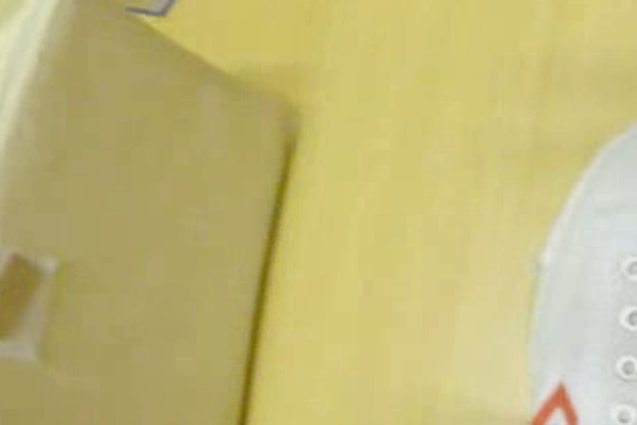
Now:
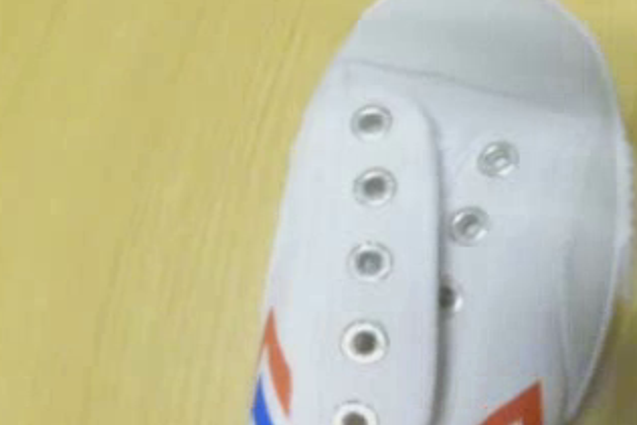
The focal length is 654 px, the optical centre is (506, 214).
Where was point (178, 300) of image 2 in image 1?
out of view
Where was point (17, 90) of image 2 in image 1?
[528, 203]
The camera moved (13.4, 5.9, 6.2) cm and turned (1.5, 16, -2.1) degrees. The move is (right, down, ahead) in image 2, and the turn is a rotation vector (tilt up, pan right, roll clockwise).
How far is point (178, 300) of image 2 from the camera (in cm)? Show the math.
Same point in image 1: out of view, so can't triangulate
Estimated depth: about 17.6 cm
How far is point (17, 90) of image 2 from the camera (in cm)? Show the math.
Same point in image 1: (528, 203)
Lens distortion: too large to triangulate
Estimated depth: about 20.7 cm
